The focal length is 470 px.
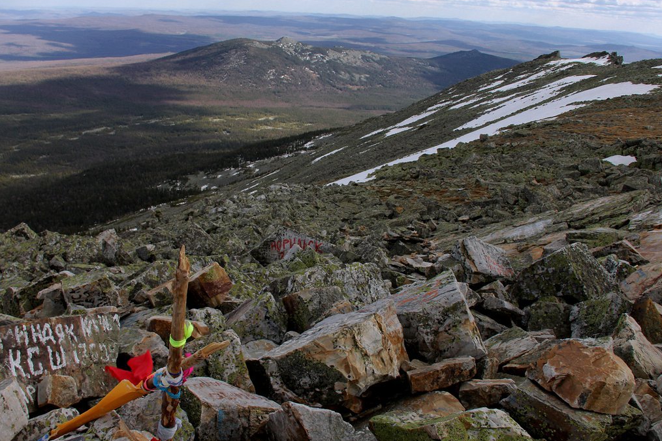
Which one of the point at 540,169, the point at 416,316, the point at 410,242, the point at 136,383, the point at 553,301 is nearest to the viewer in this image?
the point at 136,383

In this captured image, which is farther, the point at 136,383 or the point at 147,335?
the point at 147,335

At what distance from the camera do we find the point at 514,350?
242 inches

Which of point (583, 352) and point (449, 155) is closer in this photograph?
point (583, 352)

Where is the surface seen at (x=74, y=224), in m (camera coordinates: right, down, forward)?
(-40.72, 0.68, 72.84)

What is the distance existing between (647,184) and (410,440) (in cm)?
1592

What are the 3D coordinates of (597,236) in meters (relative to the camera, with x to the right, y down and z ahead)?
(6.09, 0.37, 11.10)

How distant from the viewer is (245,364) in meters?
5.48

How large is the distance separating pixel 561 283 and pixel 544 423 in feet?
11.8

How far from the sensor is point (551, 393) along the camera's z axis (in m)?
5.02

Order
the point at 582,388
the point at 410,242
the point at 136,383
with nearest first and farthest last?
the point at 136,383
the point at 582,388
the point at 410,242

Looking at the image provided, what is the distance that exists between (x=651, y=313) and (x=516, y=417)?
3578 mm

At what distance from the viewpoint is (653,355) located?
19.9 ft

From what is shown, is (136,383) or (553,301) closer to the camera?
(136,383)

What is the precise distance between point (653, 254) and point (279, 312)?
7915mm

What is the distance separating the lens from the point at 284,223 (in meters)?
18.2

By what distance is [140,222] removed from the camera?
49.2 meters

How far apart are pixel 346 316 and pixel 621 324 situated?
11.7ft

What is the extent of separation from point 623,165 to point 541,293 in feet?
52.8

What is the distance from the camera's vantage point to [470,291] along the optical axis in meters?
8.09

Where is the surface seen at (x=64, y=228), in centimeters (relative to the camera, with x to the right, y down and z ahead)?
(-4033, 125, 6942)

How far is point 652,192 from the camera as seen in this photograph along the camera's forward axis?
50.4 ft

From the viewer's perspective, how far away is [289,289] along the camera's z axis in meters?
7.93
